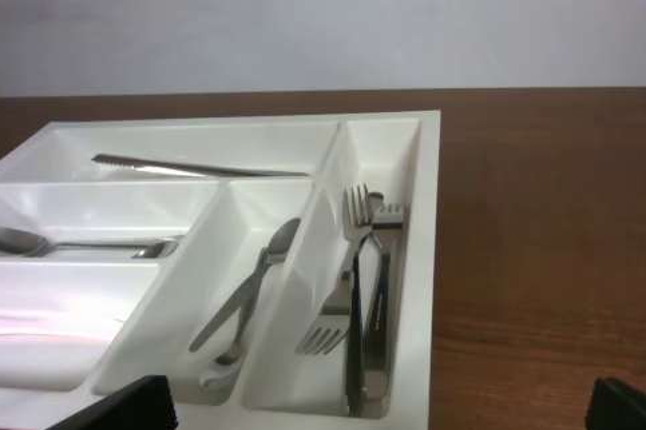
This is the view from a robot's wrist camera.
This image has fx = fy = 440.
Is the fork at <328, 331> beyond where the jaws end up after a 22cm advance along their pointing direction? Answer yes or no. No.
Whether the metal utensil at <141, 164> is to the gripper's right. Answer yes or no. No.
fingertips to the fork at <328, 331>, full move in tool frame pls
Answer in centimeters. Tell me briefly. It's 3.2cm left, 10.0cm down and 15.7cm forward in the gripper's frame.
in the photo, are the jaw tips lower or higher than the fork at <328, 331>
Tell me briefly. The jaw tips are lower in the photo.
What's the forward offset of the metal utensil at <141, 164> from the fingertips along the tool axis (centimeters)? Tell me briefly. Something like 33.5cm.
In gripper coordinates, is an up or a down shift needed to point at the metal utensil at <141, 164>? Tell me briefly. Shift down.
